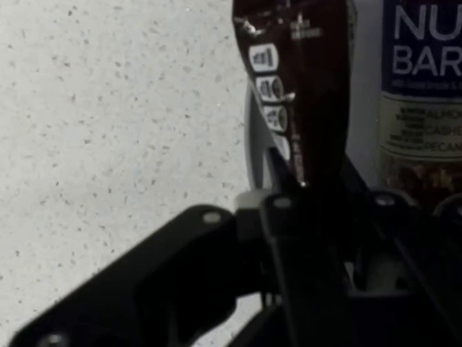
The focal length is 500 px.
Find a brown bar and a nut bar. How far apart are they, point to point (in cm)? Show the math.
Brown bar: at (296, 43), depth ≈ 12.6 cm
Nut bar: at (434, 43), depth ≈ 17.4 cm
Offset across the image ≈ 5.6 cm
Depth offset = 17.4 - 12.6 = 4.8 cm
Distance = √(offset across the image² + depth offset²) = √(5.6² + 4.8²) = 7.4 cm
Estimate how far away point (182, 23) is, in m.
0.216
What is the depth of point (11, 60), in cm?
24.1
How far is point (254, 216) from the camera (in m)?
0.128
